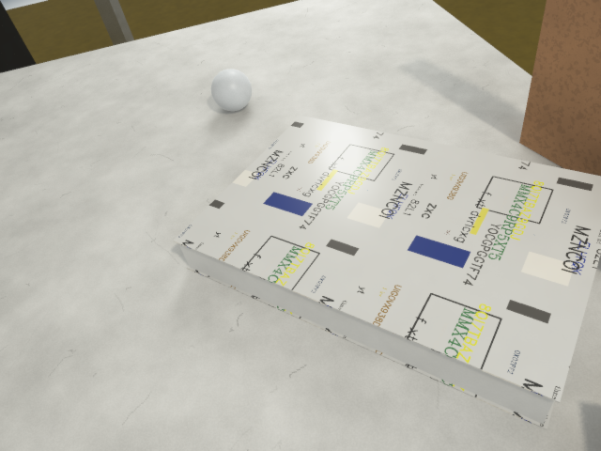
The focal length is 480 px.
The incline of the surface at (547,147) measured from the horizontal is 90 degrees.
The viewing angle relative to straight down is 47 degrees.
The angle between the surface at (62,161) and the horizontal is 0 degrees.
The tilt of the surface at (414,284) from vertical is 90 degrees.
